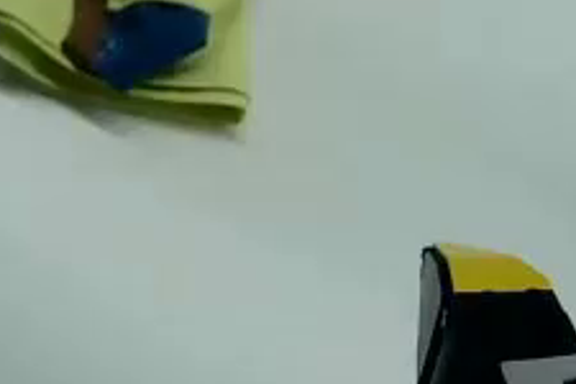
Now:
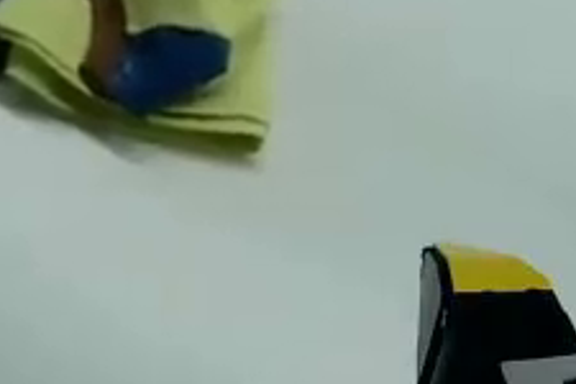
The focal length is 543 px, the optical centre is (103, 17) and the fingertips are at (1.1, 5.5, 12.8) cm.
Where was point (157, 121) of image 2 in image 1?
[139, 94]
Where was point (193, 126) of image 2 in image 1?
[175, 98]
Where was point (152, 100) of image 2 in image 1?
[134, 73]
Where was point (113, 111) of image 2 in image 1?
[97, 85]
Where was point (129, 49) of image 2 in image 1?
[111, 26]
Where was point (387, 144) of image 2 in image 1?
[368, 118]
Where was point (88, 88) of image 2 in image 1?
[71, 64]
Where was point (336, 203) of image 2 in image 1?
[319, 175]
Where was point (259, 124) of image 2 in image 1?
[240, 95]
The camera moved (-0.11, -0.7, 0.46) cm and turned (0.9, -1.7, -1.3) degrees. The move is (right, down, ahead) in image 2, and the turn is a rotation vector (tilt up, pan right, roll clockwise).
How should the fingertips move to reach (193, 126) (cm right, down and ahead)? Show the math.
In image 1: (175, 98)
Lens distortion: too large to triangulate
Estimated depth: about 26.0 cm
Right of the camera: about 4.4 cm
Down from the camera: about 5.4 cm
From the fingertips = (right, down, depth) - fingertips = (4.4, 5.4, 26.0) - (1.1, 5.5, 12.8) = (3.3, -0.1, 13.2) cm
Would the fingertips close on that exact spot? no
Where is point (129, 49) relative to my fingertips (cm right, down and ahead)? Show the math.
In image 1: (111, 26)
Lens distortion: small
Without the rotation = (111, 26) rotated by (-0.9, 1.7, 1.3) degrees = (127, 35)
Parallax in y = 35 - 49 = -14 px
Pixels from centre = 35 - 17 = 18 px
Depth = (focal length * move down - pixels from centre * move ahead) / parallax = (543 * (-0.7) - 18 * 0.46) / (-14) = (-380.1 - 8.28) / (-14) = -388.38 / (-14) = 27.7 cm
Right of the camera = (x - centre x) * depth / focal length = (129 - 103) * 27.7 / 543 = 1.3 cm
Down from the camera = (y - centre y) * depth / focal length = (49 - 17) * 27.7 / 543 = 1.6 cm
From the fingertips = (right, down, depth) - fingertips = (1.3, 1.6, 27.7) - (1.1, 5.5, 12.8) = (0.2, -3.9, 14.9) cm
Would the fingertips close on that exact spot? no
